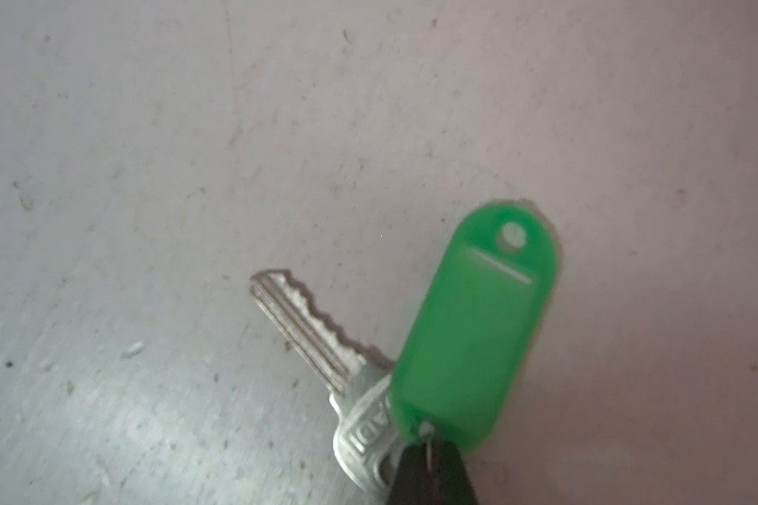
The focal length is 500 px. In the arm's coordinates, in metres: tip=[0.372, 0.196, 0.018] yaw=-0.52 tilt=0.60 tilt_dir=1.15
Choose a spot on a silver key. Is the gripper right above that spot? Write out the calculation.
Silver key: pixel (369, 444)
Spot straight below the gripper: (432, 455)
Error right in the image ≈ -0.013 m
Error up in the image ≈ 0.003 m
Image right, in the arm's axes = (cos(yaw), sin(yaw)) = (cos(-0.52), sin(-0.52)) = (0.868, -0.497)
Image up, in the arm's axes = (-sin(yaw), cos(yaw)) = (0.497, 0.868)
Move = error right × image right + error up × image up = -0.013 × (0.868, -0.497) + 0.003 × (0.497, 0.868) = (-0.010, 0.009) m
Goal = tip + move = (0.372, 0.196) + (-0.010, 0.009) = (0.362, 0.205) m
Distance to move = √((-0.010)² + 0.009²) = 0.013 m
Lined up (within 0.02 m)? 0.013 < 0.02, so yes
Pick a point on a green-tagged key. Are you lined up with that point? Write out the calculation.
Green-tagged key: pixel (491, 285)
Spot straight below the gripper: (432, 455)
Error right in the image ≈ 0.012 m
Error up in the image ≈ 0.033 m
Image right, in the arm's axes = (cos(yaw), sin(yaw)) = (cos(-0.52), sin(-0.52)) = (0.868, -0.497)
Image up, in the arm's axes = (-sin(yaw), cos(yaw)) = (0.497, 0.868)
Move = error right × image right + error up × image up = 0.012 × (0.868, -0.497) + 0.033 × (0.497, 0.868) = (0.027, 0.023) m
Goal = tip + move = (0.372, 0.196) + (0.027, 0.023) = (0.399, 0.219) m
Distance to move = √(0.027² + 0.023²) = 0.035 m
Lined up (within 0.02 m)? 0.035 ≥ 0.02, so no
